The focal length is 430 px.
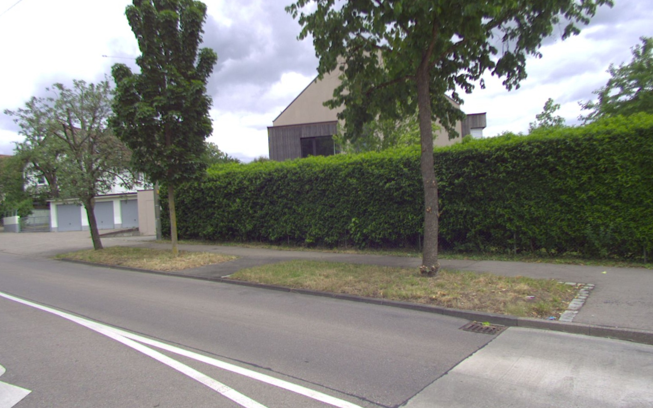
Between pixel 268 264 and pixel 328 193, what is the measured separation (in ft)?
11.6

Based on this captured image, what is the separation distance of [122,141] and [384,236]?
9.43 m

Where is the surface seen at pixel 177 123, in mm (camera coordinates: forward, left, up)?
(11678, 4130, 2154)

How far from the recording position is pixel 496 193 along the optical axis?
10.6 meters

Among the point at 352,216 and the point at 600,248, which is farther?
the point at 352,216

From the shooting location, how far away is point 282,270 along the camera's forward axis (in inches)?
375

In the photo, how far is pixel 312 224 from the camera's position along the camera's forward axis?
14.1 meters

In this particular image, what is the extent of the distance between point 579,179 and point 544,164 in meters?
0.76

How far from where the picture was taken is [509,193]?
1046 cm

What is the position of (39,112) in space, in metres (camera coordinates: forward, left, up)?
(12.88, 8.82, 2.74)

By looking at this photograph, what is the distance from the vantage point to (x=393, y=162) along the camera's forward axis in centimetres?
1239

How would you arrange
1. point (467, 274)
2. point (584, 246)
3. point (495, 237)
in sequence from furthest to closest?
1. point (495, 237)
2. point (584, 246)
3. point (467, 274)

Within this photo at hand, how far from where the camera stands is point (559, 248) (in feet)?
33.9

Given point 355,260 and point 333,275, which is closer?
point 333,275

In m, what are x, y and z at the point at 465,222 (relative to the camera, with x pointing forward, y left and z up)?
(11.12, -3.58, -0.46)

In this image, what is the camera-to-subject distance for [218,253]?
14.2 m

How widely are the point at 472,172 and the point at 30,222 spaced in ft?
137

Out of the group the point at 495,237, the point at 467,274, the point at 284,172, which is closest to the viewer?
the point at 467,274

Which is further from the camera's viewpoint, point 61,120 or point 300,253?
point 61,120

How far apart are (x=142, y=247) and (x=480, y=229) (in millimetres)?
13403

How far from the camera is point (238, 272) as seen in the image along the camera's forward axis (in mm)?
9475

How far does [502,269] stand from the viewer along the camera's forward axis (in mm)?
8946

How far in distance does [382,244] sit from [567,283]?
5918mm
